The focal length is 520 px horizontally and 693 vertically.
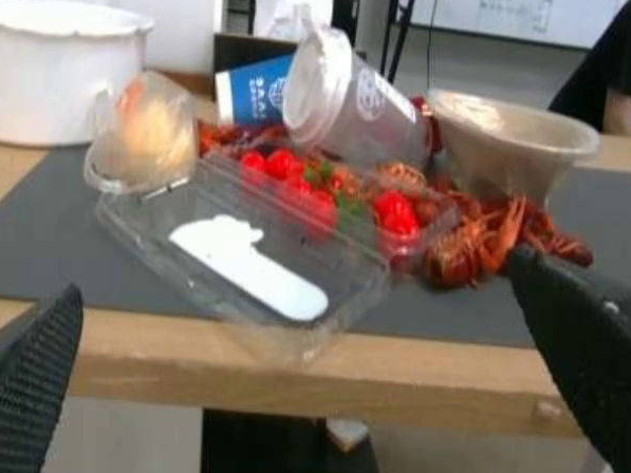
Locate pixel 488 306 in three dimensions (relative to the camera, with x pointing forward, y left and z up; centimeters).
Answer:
(34.5, -11.0, -3.4)

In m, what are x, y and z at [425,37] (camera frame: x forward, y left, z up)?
(2.965, -0.604, 0.830)

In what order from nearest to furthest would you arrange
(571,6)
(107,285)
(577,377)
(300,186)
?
(577,377) → (107,285) → (300,186) → (571,6)

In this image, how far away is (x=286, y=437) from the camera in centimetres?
125.1

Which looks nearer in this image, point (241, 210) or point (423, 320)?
point (423, 320)

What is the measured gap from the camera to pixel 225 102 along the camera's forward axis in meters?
0.54

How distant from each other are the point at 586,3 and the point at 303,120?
9.322ft

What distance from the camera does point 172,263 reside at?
30.8 cm

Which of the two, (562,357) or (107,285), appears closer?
(562,357)

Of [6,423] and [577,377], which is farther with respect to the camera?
[577,377]

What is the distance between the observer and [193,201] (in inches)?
15.36

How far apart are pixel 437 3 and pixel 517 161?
241.1 cm

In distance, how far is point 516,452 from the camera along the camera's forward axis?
1507 mm

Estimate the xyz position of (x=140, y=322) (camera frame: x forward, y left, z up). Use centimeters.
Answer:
(26.8, 9.5, -3.5)

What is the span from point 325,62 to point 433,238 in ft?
0.54

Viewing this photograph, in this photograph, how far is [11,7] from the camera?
1.849 feet

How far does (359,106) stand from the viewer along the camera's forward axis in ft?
1.53

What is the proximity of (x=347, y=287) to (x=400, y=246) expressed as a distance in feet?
0.13

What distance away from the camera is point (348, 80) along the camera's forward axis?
0.45m

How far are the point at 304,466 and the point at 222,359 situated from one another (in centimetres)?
100.5

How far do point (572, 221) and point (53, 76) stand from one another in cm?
49.4

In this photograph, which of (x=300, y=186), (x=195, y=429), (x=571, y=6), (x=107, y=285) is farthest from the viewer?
(x=571, y=6)

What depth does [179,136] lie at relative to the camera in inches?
16.38
